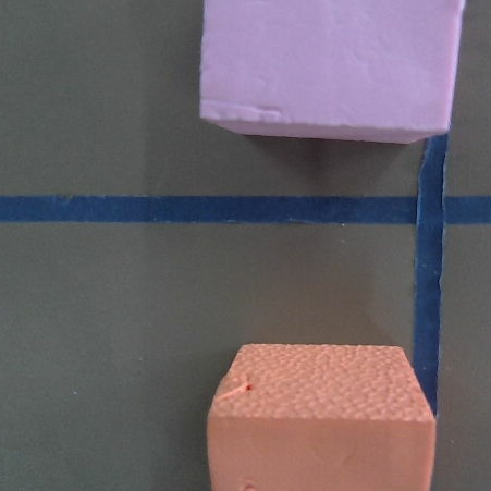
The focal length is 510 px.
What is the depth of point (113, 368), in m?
0.19
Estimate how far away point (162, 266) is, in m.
0.19
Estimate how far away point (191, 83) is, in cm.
17.8
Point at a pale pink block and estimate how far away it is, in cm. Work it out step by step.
Position in the image: (324, 58)
Opposite edges: (203, 59), (456, 59)
Size in the image = 456 - 203 = 253 px
Real size ≈ 5.9 cm
Distance = focal length × real size / size in the image = 510 × 5.9 / 253 = 11.9 cm
